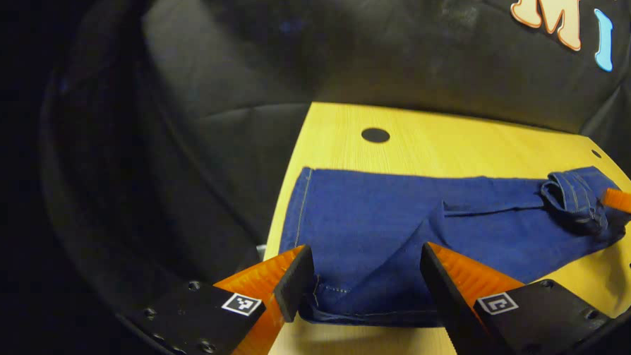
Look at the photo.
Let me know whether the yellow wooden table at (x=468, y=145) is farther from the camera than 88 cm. No.
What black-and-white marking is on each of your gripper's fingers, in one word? Tag
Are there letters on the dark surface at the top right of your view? Yes, there are letters on the dark surface at the top right.
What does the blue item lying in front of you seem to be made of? It seems to be made of denim fabric.
